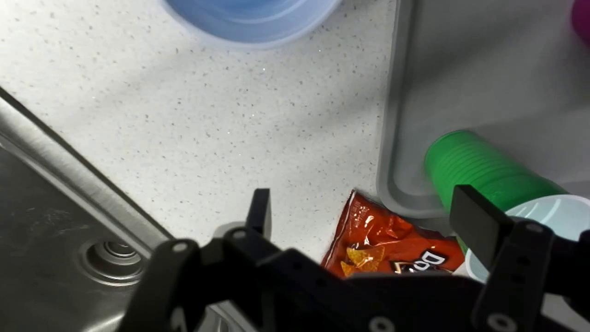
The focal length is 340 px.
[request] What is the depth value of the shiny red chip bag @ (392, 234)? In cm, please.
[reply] 33.8
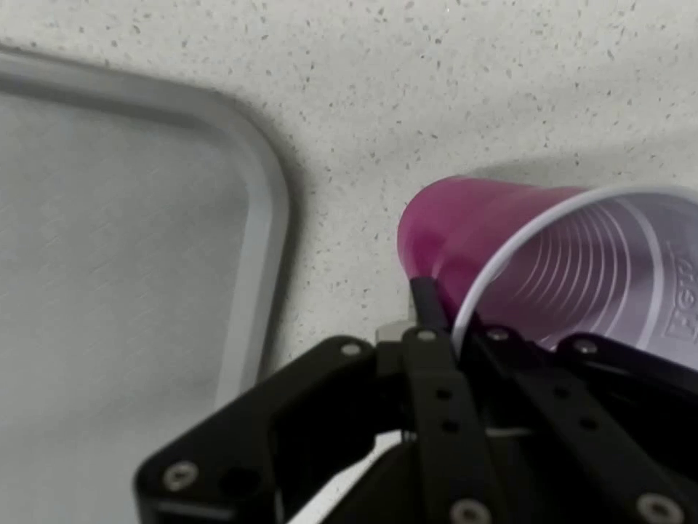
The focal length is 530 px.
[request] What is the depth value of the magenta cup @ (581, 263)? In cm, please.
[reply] 20.3
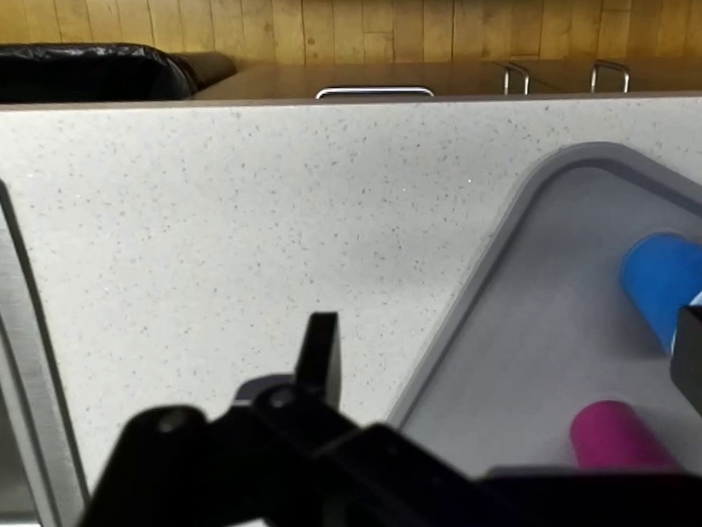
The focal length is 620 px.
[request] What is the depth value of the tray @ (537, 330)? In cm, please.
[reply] 48.4
